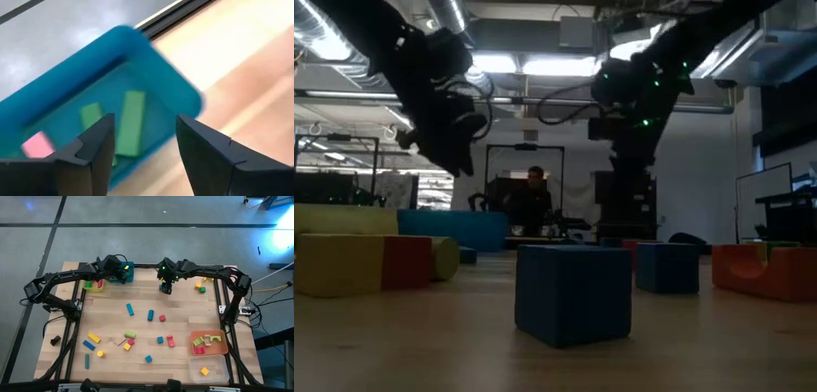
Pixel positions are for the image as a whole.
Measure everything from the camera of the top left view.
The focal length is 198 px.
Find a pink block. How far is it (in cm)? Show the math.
Pixel: (36, 144)
Edges: (26, 153), (48, 141)
Apparent span = √((48 - 26)² + (153 - 141)²) = 25 px
Real span ≈ 2.9 cm
Distance from the camera = focal length × real span / apparent span = 198 × 2.9 / 25 = 23.0 cm
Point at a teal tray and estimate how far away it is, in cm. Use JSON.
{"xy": [48, 99], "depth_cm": 22.8}
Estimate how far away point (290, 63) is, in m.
0.26
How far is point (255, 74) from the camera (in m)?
0.25
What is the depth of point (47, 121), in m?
0.24
